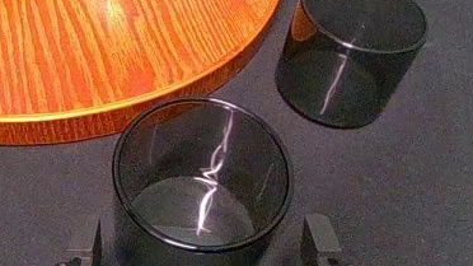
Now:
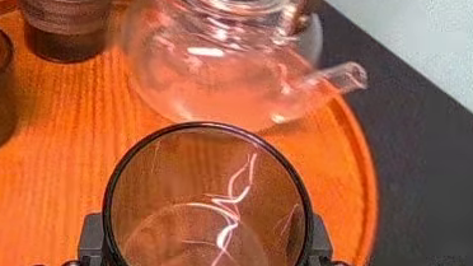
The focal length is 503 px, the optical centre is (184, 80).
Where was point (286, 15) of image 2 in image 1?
out of view
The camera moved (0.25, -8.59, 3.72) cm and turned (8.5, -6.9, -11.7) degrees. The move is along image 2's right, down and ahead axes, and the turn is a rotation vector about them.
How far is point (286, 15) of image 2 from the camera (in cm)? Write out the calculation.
Match in image 1: out of view, so can't triangulate
Depth by eye ≈ 30.8 cm
